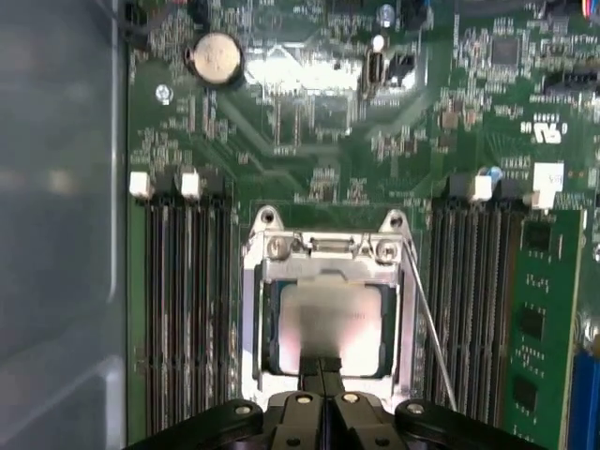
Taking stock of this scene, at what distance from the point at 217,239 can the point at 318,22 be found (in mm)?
103

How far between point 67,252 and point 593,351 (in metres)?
0.215

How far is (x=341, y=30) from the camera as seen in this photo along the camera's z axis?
0.521 feet

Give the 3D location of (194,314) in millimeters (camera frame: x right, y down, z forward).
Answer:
(-46, 38, 165)

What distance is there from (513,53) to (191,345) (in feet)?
0.622

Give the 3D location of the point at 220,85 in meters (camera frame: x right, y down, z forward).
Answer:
(-0.033, -0.061, 0.159)

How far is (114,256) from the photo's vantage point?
0.159 meters

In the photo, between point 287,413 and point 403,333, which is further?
point 403,333

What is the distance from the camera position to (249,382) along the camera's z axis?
166 mm

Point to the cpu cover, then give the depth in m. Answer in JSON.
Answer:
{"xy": [256, 309], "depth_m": 0.162}

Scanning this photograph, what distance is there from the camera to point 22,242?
0.107 m

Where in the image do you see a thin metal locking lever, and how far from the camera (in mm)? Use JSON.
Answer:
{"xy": [429, 319], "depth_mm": 163}

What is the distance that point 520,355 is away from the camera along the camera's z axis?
15.1cm

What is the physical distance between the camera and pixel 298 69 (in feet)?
0.525

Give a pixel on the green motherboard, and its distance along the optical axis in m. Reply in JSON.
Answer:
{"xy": [309, 142], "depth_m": 0.161}

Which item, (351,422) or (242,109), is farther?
(242,109)

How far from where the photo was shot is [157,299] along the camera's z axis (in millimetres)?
164

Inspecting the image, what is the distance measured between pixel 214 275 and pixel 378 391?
8.7 cm

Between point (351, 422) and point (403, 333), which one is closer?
point (351, 422)

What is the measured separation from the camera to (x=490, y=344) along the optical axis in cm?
16.2
